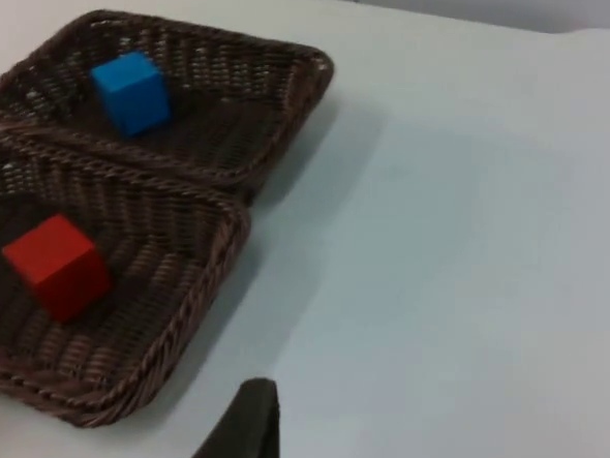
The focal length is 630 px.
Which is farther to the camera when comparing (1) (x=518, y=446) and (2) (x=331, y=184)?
(2) (x=331, y=184)

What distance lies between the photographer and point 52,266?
44.0cm

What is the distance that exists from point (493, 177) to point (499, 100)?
113mm

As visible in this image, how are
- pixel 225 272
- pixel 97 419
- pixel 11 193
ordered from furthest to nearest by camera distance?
pixel 11 193, pixel 225 272, pixel 97 419

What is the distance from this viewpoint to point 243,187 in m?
0.499

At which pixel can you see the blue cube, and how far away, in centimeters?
[130,93], 57.7 centimeters

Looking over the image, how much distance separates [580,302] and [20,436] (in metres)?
0.400

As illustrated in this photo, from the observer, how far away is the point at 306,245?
51.6 centimetres

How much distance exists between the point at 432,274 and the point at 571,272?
102mm

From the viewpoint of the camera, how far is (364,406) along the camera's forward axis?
41.4cm

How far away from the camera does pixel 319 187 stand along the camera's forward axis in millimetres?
562

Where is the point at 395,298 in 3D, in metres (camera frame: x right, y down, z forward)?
(0.068, 0.052, 0.473)

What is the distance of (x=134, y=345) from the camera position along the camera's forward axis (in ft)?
1.474

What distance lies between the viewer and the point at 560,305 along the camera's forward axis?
1.500 ft

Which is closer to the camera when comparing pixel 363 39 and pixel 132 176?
pixel 132 176

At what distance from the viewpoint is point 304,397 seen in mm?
422

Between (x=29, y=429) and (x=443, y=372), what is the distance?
0.921 feet

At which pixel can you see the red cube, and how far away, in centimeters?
[56, 266], 44.0 centimeters

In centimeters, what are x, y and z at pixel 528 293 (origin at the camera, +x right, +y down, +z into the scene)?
(16.5, 4.7, 46.6)
